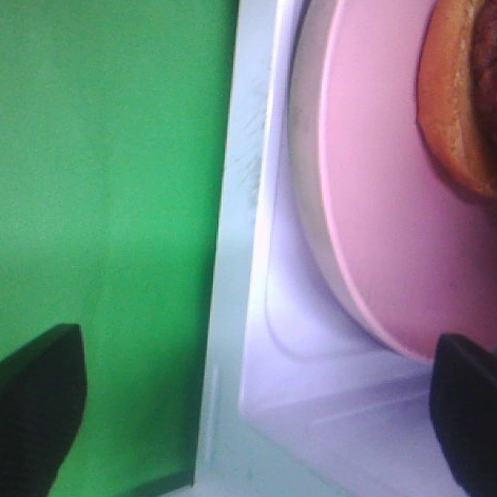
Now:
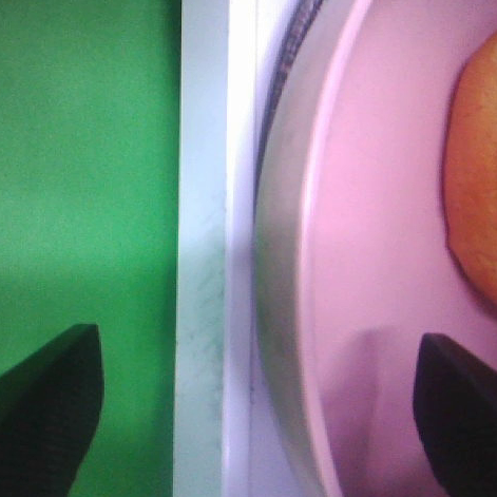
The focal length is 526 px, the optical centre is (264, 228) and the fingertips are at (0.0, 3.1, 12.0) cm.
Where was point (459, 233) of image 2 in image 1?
[424, 109]
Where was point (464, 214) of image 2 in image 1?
[429, 94]
